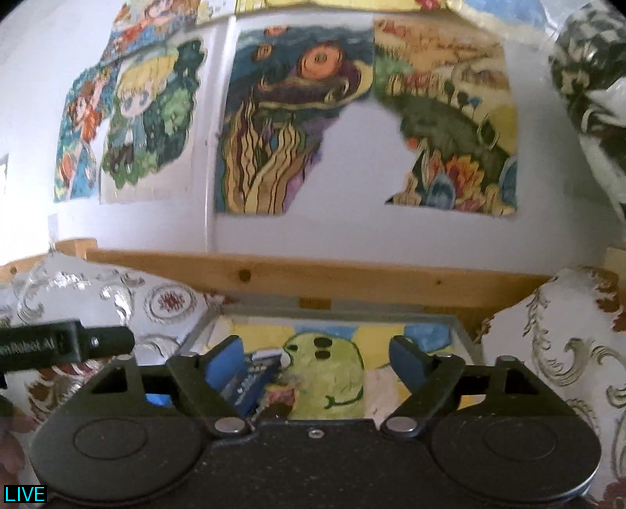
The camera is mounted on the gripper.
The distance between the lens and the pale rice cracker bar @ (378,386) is 27.7 centimetres.
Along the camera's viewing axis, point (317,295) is 42.4 centimetres out.
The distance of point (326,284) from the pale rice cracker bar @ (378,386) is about 18.0 centimetres.
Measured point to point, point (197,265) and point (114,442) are 42.5 centimetres apart.
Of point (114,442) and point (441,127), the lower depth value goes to point (114,442).
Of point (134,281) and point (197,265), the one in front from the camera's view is point (134,281).
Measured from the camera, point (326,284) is 41.9 centimetres away.
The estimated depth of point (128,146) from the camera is 48.5 centimetres.
